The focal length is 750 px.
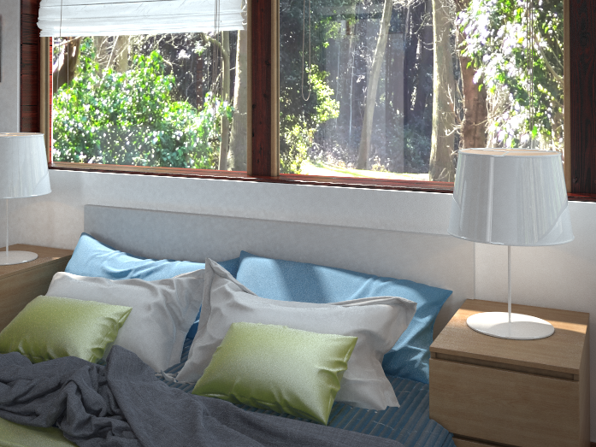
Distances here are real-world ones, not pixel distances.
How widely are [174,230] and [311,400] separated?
1.34 meters

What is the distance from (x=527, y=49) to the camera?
2.81 metres

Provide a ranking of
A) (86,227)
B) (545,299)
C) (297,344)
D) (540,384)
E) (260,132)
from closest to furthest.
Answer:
(540,384) < (297,344) < (545,299) < (260,132) < (86,227)

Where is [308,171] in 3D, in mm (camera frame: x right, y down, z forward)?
(46, -232, 3359)

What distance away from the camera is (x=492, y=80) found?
117 inches

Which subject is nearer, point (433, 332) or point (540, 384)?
point (540, 384)

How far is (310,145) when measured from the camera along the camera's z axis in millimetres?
3334

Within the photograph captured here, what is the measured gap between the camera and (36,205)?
3842 millimetres

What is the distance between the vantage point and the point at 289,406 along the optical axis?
2.41 m

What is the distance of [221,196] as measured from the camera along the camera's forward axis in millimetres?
3392

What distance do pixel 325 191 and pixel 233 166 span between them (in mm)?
537

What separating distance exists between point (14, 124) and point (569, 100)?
270 centimetres

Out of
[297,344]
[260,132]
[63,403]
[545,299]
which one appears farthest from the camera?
[260,132]

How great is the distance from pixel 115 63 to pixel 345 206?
144cm

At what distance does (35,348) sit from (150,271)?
2.01 ft

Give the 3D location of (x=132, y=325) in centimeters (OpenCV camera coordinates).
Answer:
(-62, 37, 288)

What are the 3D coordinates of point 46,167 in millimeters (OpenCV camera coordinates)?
(-1189, -256, 3491)

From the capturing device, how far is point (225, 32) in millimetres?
3412

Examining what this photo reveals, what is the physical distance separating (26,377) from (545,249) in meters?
1.85

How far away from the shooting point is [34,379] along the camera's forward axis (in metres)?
2.31

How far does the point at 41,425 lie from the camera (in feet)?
7.06

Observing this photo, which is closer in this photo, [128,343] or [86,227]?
[128,343]

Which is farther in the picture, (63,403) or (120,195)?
(120,195)
